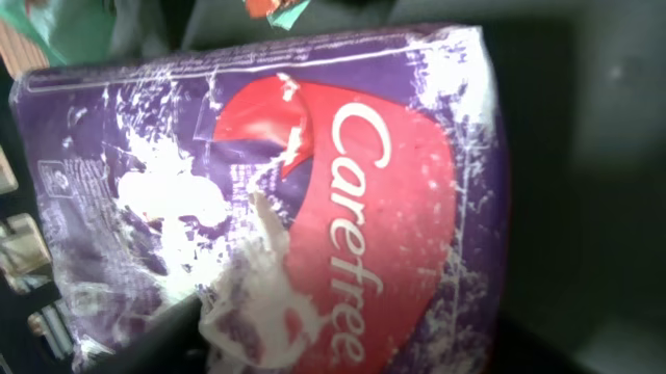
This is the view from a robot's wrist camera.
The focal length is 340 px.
- From the spot at (x=194, y=96), how far is the spot at (x=262, y=71)? I need it in m.
- about 0.016 meters
- Give the 3D distance separating the spot at (x=456, y=345) and the spot at (x=55, y=113). I need it in m.
- about 0.104 meters
- Give the depth of the spot at (x=456, y=345) relative to the camera. I need it in m.
- about 0.059 meters
- Compute the depth of the spot at (x=335, y=21) in camera coordinates. I need it in m.
- about 0.099 meters
